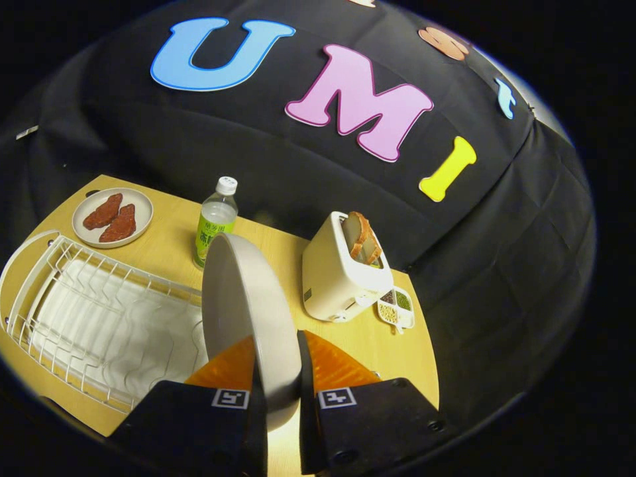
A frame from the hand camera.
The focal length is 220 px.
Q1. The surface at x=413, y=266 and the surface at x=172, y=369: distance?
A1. 1.112 meters

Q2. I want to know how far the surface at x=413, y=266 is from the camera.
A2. 1.060 meters

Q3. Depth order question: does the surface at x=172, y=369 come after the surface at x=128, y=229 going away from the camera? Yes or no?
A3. no

